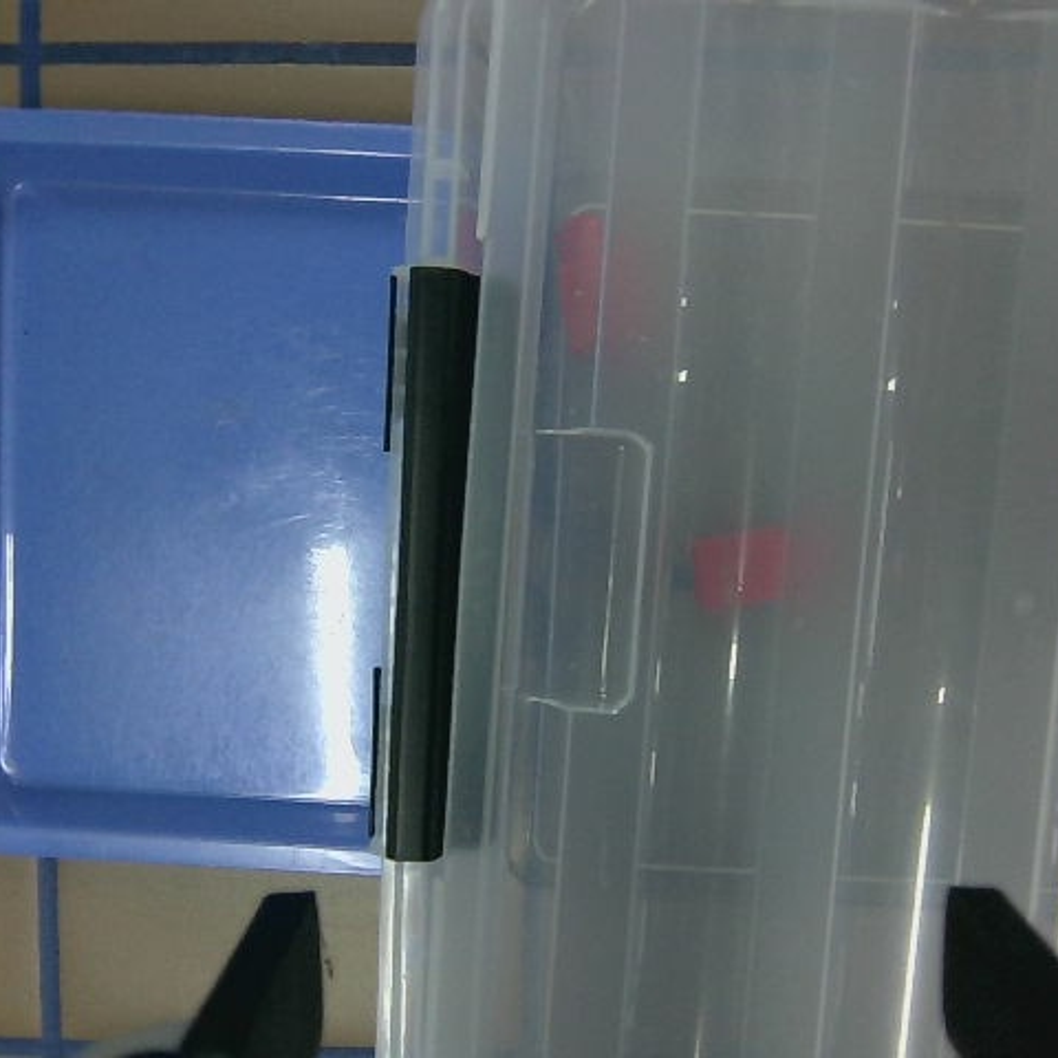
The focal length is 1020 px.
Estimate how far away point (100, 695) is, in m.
0.484
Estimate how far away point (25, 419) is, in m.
0.475
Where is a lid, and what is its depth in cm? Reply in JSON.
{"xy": [148, 596], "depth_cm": 47.9}
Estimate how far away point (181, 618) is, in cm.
48.0
